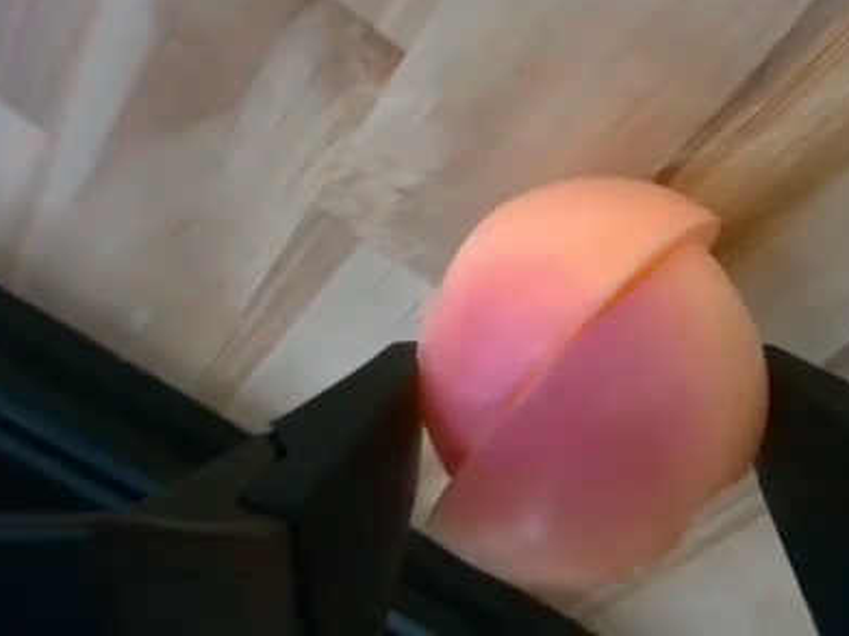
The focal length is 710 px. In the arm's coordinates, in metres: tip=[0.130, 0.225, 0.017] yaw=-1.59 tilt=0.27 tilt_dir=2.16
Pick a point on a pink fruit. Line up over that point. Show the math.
Pink fruit: pixel (591, 354)
Where the gripper would land: (583, 373)
Offset right in the picture ~ 0.003 m
Offset up in the picture ~ 0.019 m
Picture right, in the arm's axes = (cos(yaw), sin(yaw)) = (cos(-1.59), sin(-1.59)) = (-0.019, -1.000)
Picture up, in the arm's axes = (-sin(yaw), cos(yaw)) = (1.000, -0.019)
Move = offset right * picture right + offset up * picture up = 0.003 * (-0.019, -1.000) + 0.019 * (1.000, -0.019) = (0.019, -0.003) m
Target = tip + move = (0.130, 0.225) + (0.019, -0.003) = (0.149, 0.222) m
Length of the move = sqrt(0.019**2 + (-0.003)**2) = 0.019 m
Lined up to begin with (within 0.02 m)? 0.019 < 0.02, so yes
